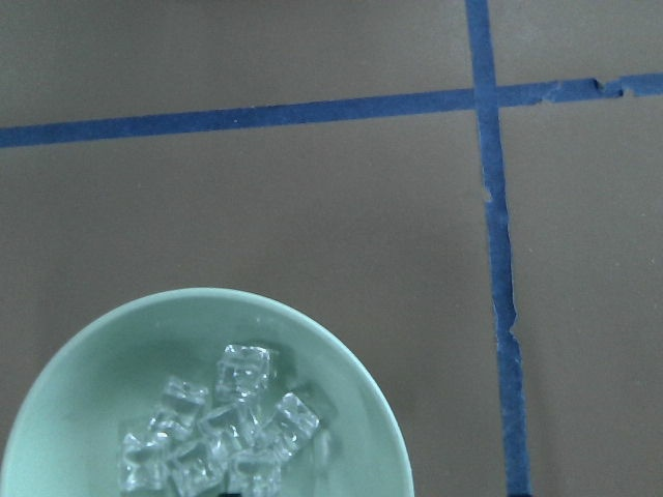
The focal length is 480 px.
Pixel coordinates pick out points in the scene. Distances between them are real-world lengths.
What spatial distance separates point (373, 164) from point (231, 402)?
4.70 inches

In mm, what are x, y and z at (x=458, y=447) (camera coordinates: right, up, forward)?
(53, -84, 201)

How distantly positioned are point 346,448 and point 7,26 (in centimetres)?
25.9

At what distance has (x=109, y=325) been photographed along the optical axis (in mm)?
169

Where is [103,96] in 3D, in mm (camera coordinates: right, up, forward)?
(-110, 72, 230)

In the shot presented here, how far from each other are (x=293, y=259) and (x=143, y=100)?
0.105m

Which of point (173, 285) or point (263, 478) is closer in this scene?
point (263, 478)

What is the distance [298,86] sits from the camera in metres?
0.222

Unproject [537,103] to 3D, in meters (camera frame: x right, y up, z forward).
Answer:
(0.091, 0.064, 0.212)

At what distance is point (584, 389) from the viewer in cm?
19.9

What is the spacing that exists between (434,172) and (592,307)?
8.7cm

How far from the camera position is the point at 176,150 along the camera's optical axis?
22.4 centimetres

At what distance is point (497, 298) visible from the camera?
0.673ft

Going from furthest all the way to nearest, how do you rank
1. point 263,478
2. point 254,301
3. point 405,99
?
point 405,99 → point 263,478 → point 254,301

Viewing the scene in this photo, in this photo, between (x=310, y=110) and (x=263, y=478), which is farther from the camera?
(x=310, y=110)

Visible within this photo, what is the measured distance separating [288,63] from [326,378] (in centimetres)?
14.3

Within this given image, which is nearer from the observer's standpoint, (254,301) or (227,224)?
(254,301)

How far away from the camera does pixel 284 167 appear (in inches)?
8.61

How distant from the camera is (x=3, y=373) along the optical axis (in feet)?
0.722

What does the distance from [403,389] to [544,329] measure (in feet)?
0.212

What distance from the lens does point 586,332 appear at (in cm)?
20.1

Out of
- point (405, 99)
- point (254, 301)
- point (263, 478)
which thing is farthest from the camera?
point (405, 99)

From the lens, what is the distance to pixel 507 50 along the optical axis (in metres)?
0.215
